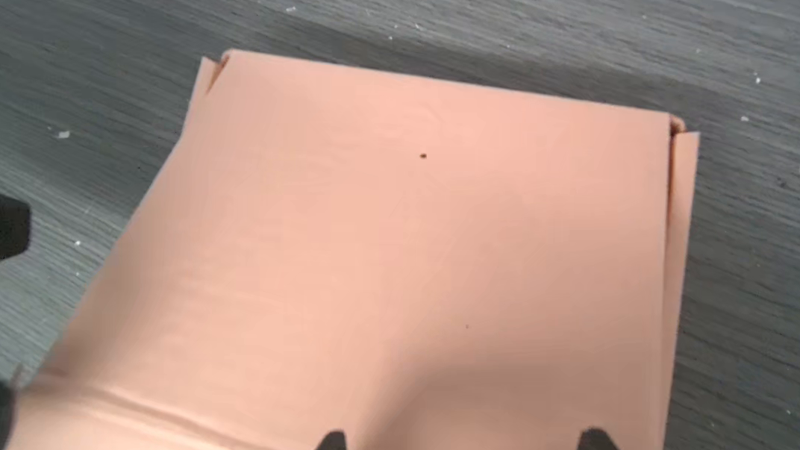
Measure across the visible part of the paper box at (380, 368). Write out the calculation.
Real size ~ 13.9 cm
Endpoints: (69, 324), (666, 410)
Size in the image = sqrt((666 - 69)**2 + (410 - 324)**2) = 603 px
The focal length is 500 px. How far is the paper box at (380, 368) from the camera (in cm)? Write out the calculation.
Distance = focal length * real size / size in the image = 500 * 13.9 / 603 = 11.5 cm
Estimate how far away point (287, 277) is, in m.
0.123
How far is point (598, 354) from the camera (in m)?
0.110
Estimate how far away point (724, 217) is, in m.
0.170
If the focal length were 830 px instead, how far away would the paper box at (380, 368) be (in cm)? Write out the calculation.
Distance = focal length * real size / size in the image = 830 * 13.9 / 603 = 19.1 cm
